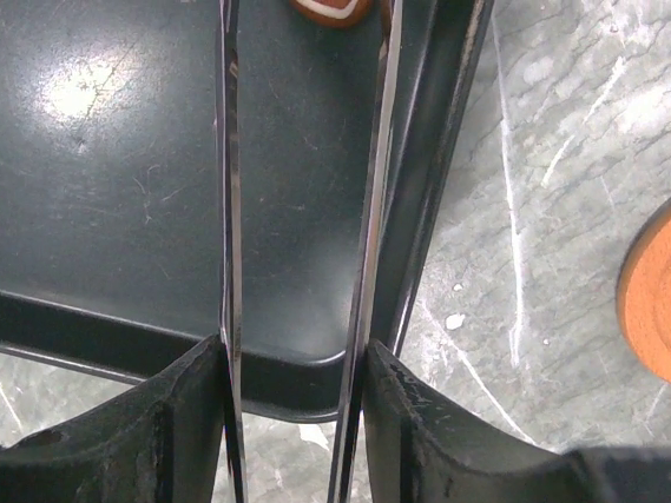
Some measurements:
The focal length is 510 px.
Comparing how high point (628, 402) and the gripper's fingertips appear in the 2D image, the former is lower.
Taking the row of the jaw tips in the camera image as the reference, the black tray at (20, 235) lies above it.
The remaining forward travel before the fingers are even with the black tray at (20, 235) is 0.08 metres.
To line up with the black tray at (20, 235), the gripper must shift left.
